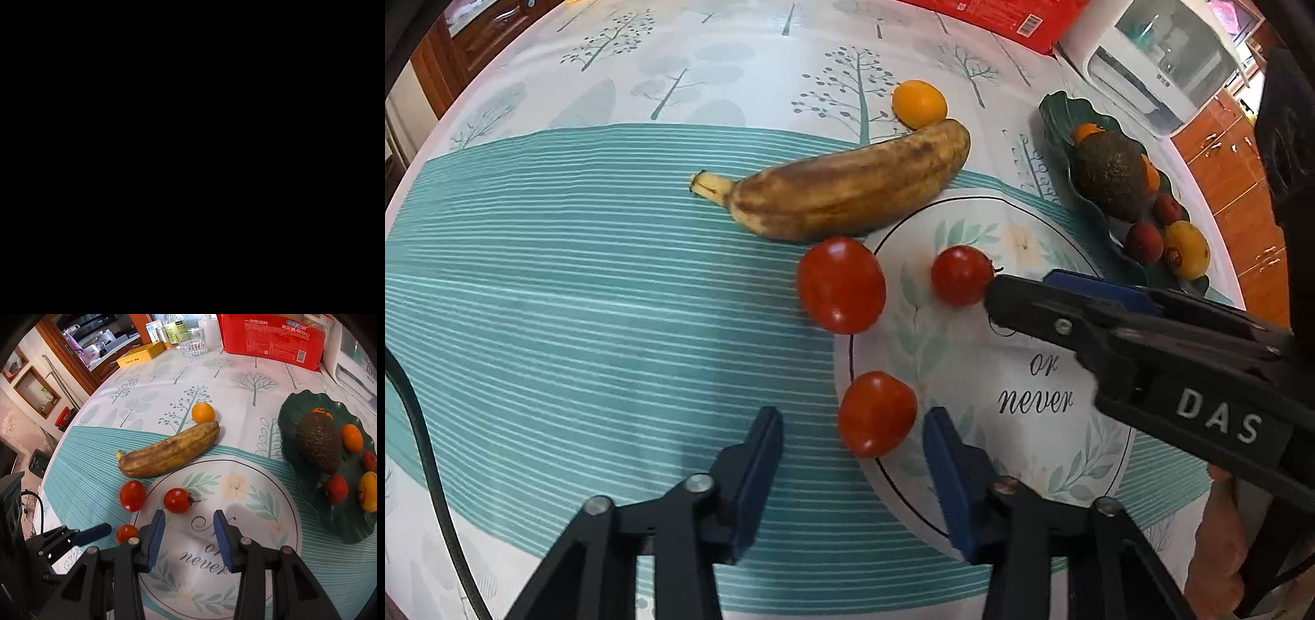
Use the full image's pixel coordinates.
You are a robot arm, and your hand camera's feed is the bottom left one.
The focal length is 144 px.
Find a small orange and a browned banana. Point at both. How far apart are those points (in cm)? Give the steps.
Small orange: at (203, 413), depth ≈ 17.2 cm
Browned banana: at (170, 450), depth ≈ 15.3 cm
Gap in the image plane ≈ 6.6 cm
Depth gap = 17.2 − 15.3 = 1.9 cm
Distance = √(gap in the image plane² + depth gap²) = √(6.6² + 1.9²) = 6.9 cm
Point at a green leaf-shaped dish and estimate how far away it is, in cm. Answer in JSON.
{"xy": [294, 407], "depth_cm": 14.8}
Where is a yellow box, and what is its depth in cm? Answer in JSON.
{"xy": [141, 356], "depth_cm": 36.2}
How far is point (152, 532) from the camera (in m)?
0.087
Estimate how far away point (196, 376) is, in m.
0.252
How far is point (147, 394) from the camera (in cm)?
26.5
